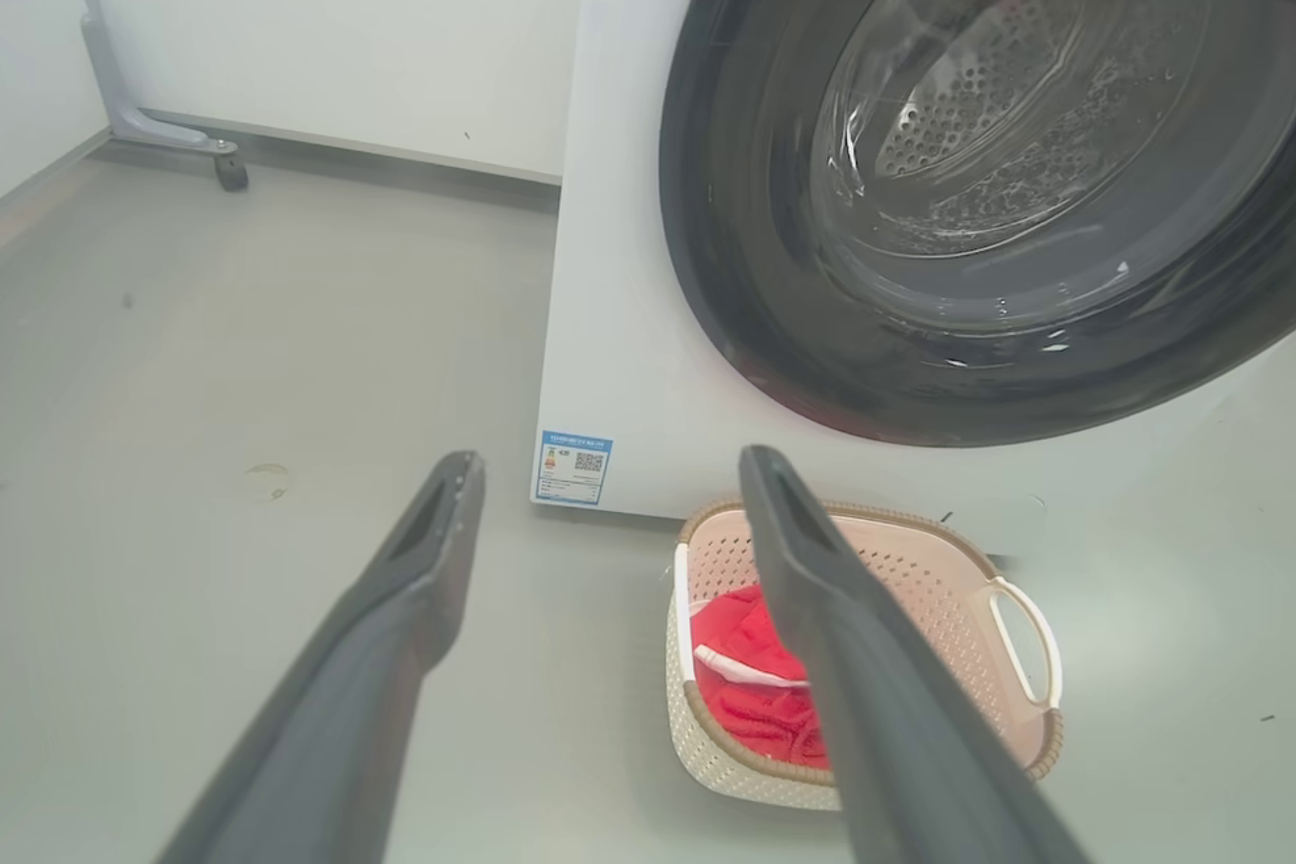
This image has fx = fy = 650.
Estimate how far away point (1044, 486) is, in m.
0.66
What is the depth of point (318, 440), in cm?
75.9
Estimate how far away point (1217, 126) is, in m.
0.40
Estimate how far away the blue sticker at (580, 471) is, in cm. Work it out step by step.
True size ≈ 7.1 cm
Endpoints: (537, 465), (606, 475)
Size in pixels = √((606 - 537)² + (475 - 465)²) = 70 px
Depth = focal length × true size / size in pixels = 650 × 7.1 / 70 = 65.9 cm
